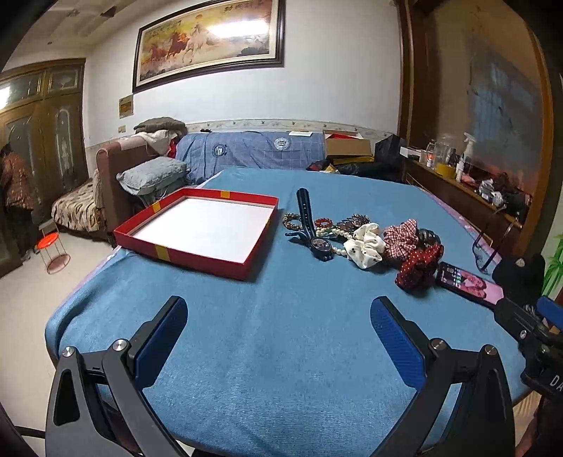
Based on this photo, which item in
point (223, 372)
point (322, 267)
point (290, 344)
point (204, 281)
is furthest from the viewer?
point (322, 267)

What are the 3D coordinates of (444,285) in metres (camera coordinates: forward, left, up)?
(0.284, -0.284, -0.087)

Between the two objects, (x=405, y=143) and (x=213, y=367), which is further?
(x=405, y=143)

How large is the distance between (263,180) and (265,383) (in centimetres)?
65.3

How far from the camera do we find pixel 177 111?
1.927m

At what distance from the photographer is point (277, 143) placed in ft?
5.763

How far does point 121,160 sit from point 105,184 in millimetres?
241

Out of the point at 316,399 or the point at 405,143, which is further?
the point at 405,143

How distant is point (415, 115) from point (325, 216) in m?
1.420

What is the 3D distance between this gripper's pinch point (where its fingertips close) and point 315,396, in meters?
0.122

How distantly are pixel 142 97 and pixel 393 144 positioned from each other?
9.145ft

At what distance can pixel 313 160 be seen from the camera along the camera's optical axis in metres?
1.725

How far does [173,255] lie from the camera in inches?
12.05

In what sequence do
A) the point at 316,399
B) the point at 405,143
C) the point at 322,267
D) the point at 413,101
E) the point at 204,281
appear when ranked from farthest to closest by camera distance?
the point at 405,143
the point at 413,101
the point at 322,267
the point at 204,281
the point at 316,399

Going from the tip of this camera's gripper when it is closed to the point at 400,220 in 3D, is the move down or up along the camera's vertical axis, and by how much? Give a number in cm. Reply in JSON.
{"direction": "up", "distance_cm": 7.5}

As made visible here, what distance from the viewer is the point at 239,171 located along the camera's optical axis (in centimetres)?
83.4

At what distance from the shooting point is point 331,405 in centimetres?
14.7

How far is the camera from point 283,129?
1904mm

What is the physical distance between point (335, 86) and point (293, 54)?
518 millimetres

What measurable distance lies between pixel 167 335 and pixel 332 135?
1888 mm

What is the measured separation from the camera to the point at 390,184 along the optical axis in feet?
2.588

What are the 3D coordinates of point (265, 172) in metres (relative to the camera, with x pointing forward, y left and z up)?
(0.829, 0.056, 0.247)

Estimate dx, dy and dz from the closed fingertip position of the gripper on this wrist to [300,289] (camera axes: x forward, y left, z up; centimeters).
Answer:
(16.1, -3.0, -4.0)

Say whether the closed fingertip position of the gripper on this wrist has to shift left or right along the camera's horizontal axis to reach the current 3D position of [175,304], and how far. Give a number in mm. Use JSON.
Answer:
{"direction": "left", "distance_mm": 51}

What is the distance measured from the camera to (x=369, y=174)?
4.646ft

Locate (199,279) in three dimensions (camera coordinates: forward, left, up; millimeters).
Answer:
(296, 116, -64)

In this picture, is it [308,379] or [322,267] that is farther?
[322,267]
